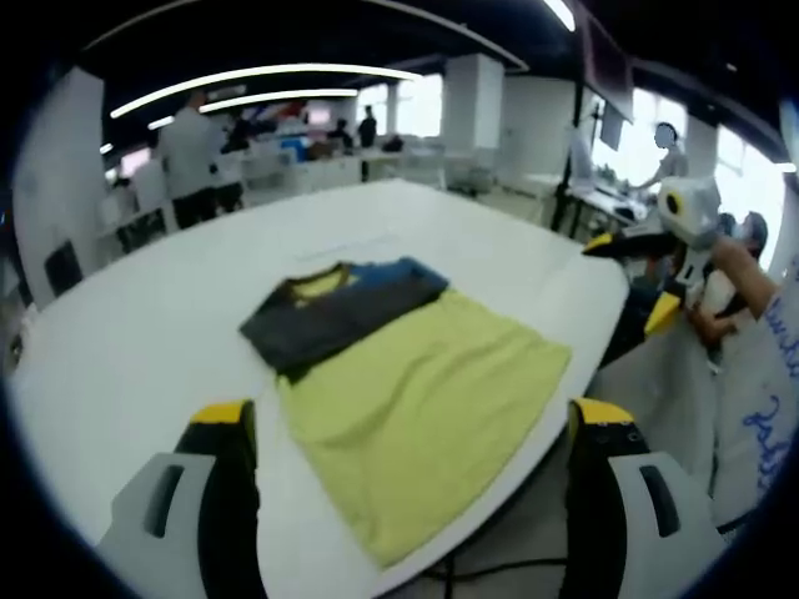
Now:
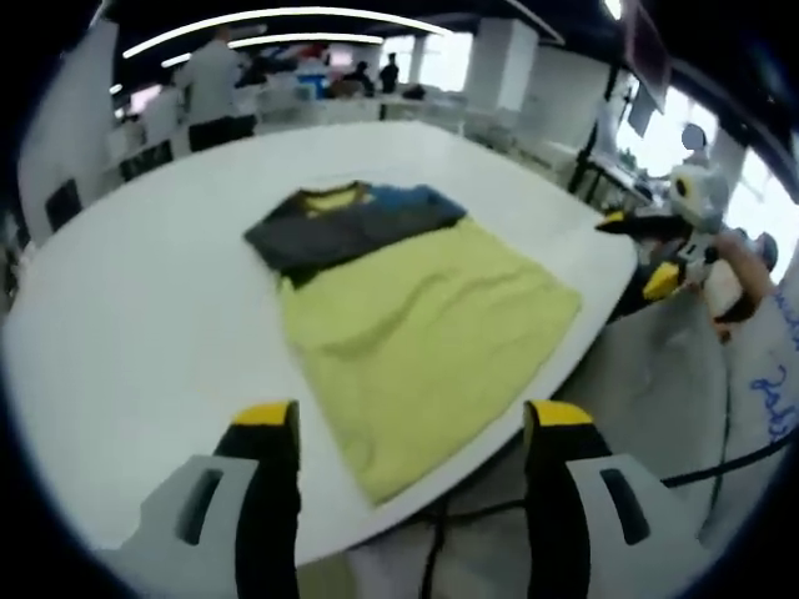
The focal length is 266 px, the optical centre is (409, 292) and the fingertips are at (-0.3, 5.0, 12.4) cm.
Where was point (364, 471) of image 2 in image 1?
[371, 542]
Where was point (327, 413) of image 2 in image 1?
[334, 499]
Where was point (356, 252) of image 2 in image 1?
[345, 342]
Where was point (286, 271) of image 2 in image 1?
[282, 370]
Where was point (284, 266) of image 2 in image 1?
[279, 364]
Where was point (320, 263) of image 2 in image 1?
[312, 359]
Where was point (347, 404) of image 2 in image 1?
[351, 489]
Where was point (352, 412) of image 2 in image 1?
[356, 495]
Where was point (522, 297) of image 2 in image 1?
[510, 362]
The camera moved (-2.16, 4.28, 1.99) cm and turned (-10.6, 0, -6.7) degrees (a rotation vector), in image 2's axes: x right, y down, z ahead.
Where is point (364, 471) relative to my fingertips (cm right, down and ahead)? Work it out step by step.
Match in image 1: (371, 542)
Lens distortion: too large to triangulate
Depth ≈ 16.6 cm
Right of the camera ≈ -3.4 cm
Down from the camera ≈ 13.6 cm
Offset = (right, down, depth) - fingertips = (-3.4, 13.6, 16.6) - (-0.3, 5.0, 12.4) = (-3.1, 8.6, 4.2) cm
Is that point where the fingertips would close? no
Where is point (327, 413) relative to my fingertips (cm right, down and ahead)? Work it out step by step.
Match in image 1: (334, 499)
Lens distortion: too large to triangulate
Depth ≈ 19.0 cm
Right of the camera ≈ -6.5 cm
Down from the camera ≈ 9.7 cm
Offset = (right, down, depth) - fingertips = (-6.5, 9.7, 19.0) - (-0.3, 5.0, 12.4) = (-6.2, 4.7, 6.6) cm
Is that point where the fingertips would close? no
